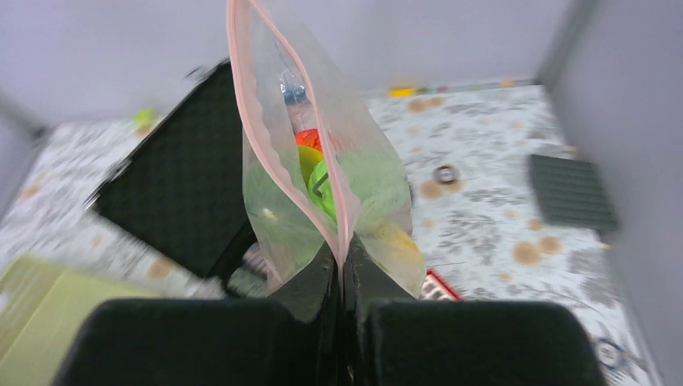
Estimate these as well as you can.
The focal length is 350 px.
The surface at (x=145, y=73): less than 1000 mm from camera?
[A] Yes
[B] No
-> A
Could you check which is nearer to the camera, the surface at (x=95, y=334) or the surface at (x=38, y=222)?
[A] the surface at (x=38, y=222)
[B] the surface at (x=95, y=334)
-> B
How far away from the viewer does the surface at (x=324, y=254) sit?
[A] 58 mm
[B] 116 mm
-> B
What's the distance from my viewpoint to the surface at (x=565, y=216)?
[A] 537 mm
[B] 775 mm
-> A
